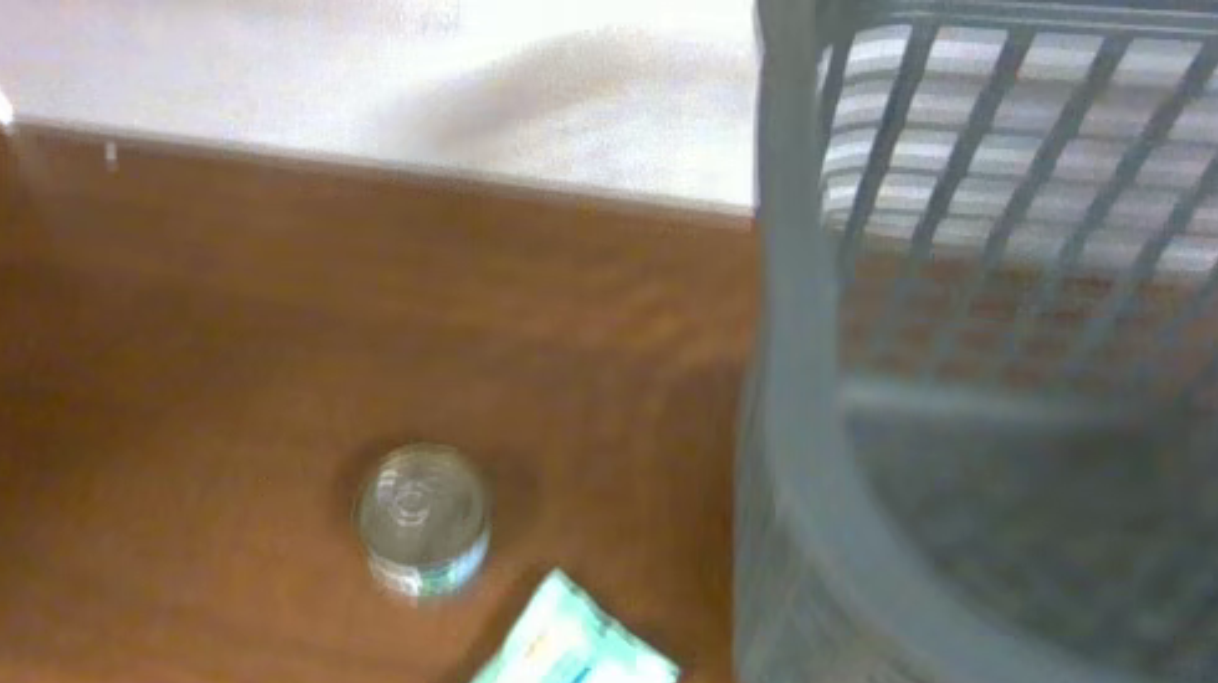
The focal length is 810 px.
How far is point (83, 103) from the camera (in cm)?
65.0
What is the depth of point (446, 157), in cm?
62.6
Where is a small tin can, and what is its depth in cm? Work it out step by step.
Location: (423, 495)
Edge pixels: (422, 445), (422, 599)
Size in the image = 599 − 445 = 154 px
Real size ≈ 8.6 cm
Depth = focal length × real size ÷ size in the image = 810 × 8.6 ÷ 154 = 45.2 cm
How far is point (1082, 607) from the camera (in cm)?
42.4
